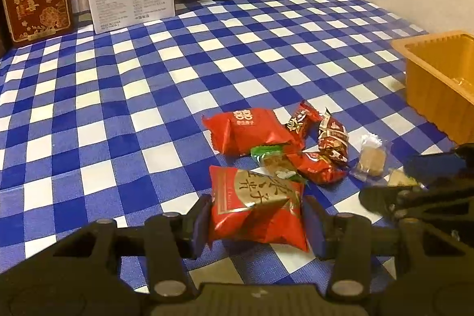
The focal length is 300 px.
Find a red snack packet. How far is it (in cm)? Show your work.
Position in the image: (254, 207)
Endpoints: (255, 241), (261, 174)
Size in pixels = √((261 - 255)² + (241 - 174)²) = 67 px
Actual size ≈ 3.3 cm
Distance from the camera = focal length · actual size / size in pixels = 300 · 3.3 / 67 = 14.8 cm
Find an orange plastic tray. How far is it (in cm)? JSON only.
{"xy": [459, 89], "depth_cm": 22.6}
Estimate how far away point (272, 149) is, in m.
0.227
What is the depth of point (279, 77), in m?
0.336
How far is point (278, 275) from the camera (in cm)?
17.2
